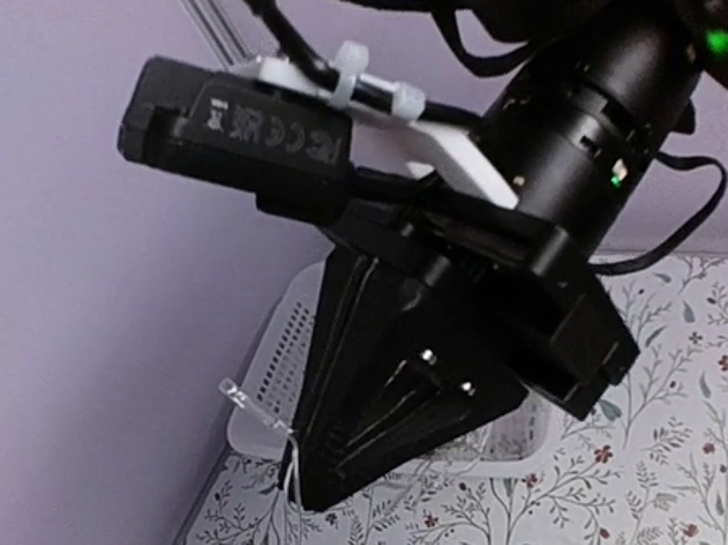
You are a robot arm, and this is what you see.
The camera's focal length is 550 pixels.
farther from camera (the spot at x=29, y=365 vs the spot at x=699, y=489) - The spot at x=29, y=365
camera depth of the spot at x=198, y=86 - 10.6 cm
which nearer the spot at x=273, y=44 vs the spot at x=480, y=5 - The spot at x=480, y=5
the spot at x=36, y=365 depth value - 49.7 cm
distance camera to the spot at x=578, y=161 - 15.4 cm
